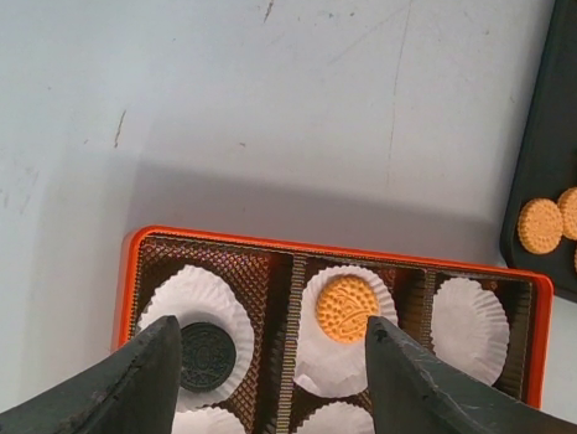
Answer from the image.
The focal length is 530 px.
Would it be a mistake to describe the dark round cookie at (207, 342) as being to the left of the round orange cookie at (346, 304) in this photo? no
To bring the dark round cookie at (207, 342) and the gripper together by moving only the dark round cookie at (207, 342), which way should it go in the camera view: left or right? right
